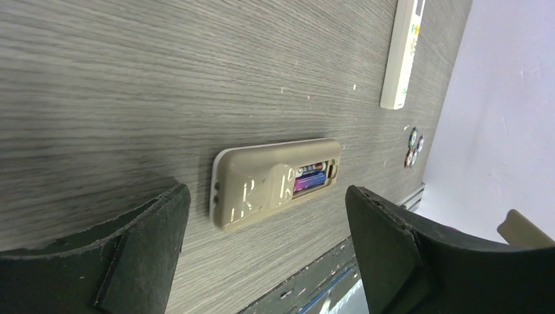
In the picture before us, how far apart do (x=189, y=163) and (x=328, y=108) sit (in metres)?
0.145

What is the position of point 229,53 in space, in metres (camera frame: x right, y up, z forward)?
(-0.026, 0.056, 0.152)

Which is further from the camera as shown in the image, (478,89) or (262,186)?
(478,89)

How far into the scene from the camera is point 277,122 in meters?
0.200

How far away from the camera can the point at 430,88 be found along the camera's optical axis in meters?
0.530

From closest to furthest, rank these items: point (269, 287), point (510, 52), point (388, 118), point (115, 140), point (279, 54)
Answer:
point (115, 140) → point (279, 54) → point (269, 287) → point (388, 118) → point (510, 52)

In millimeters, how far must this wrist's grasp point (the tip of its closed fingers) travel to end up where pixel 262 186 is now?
23

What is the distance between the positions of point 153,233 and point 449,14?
0.602m

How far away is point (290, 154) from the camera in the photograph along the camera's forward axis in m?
0.190

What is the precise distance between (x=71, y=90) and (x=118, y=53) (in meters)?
0.022

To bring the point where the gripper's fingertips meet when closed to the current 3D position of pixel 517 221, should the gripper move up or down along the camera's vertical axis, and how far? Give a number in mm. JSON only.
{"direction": "down", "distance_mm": 32}

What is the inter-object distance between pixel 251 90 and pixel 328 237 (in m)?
0.219

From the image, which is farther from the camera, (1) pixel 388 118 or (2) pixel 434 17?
(2) pixel 434 17

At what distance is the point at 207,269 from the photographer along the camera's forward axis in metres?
0.183

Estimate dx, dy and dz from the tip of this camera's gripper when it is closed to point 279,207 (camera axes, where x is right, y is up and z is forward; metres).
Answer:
(0.005, -0.015, 0.041)

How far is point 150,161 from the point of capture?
5.24 inches

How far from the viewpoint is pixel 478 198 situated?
2.244 feet

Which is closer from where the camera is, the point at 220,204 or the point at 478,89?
the point at 220,204

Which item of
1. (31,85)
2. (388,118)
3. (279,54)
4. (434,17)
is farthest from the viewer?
(434,17)

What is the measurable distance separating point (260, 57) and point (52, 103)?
4.25 inches

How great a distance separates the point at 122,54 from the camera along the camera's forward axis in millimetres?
112

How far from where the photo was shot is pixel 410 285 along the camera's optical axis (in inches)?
3.32

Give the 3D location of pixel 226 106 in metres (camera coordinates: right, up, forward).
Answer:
(-0.029, 0.029, 0.161)

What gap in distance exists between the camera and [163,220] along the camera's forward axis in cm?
11.1

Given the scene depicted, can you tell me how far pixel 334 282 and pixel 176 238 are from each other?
1.027 ft

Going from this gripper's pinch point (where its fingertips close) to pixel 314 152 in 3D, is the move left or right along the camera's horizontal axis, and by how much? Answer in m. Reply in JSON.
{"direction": "right", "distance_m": 0.031}

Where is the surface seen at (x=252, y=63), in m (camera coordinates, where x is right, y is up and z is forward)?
(-0.015, 0.056, 0.167)
